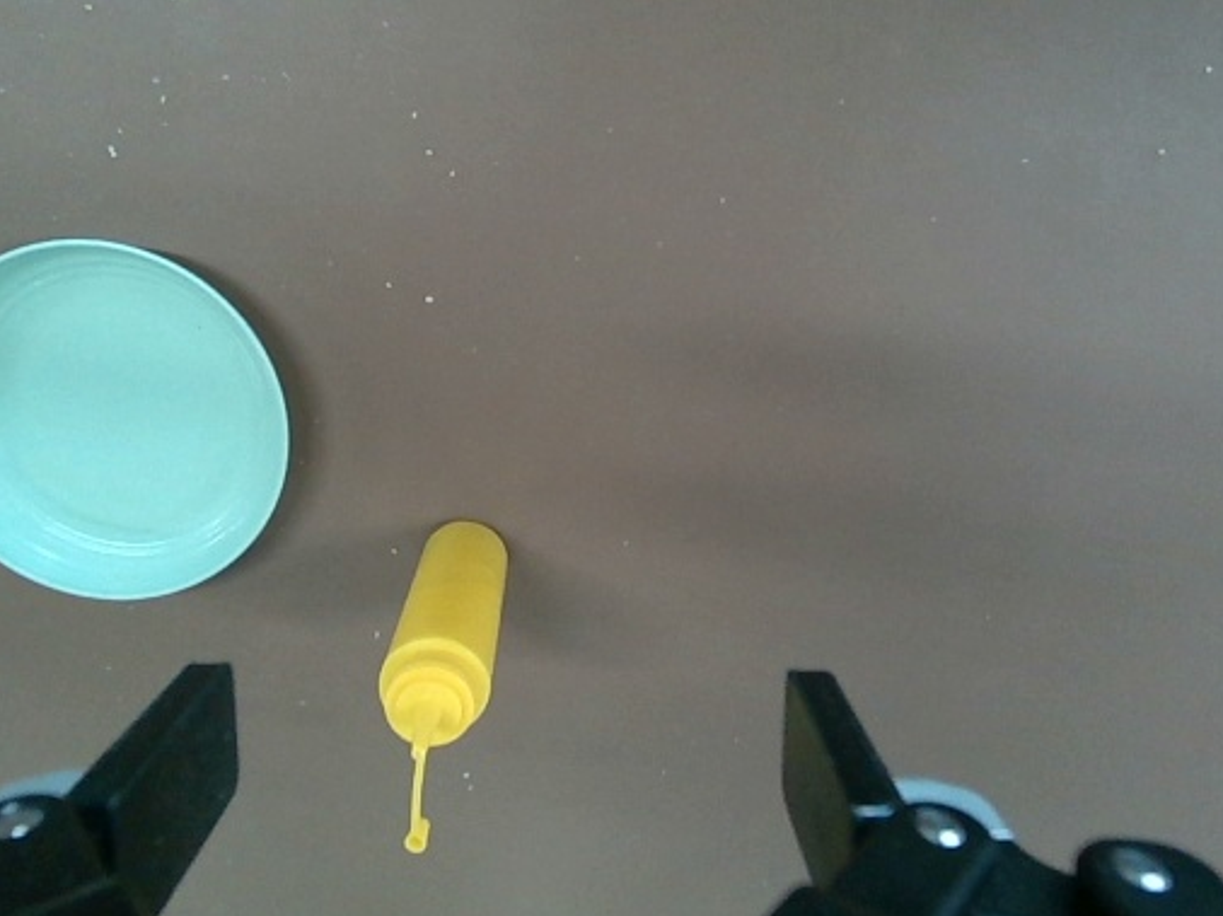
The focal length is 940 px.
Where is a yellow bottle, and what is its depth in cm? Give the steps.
Pixel: (438, 670)
Endpoints: (382, 666), (487, 702)
Apparent size = sqrt((487 - 382)**2 + (702 - 666)**2) = 111 px
Physical size ~ 4.8 cm
Distance from the camera = focal length * physical size / apparent size = 940 * 4.8 / 111 = 40.6 cm
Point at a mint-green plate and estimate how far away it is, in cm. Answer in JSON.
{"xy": [100, 428], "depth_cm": 51.0}
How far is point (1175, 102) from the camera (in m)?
0.485
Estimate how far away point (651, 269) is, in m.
0.500
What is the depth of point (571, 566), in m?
0.538
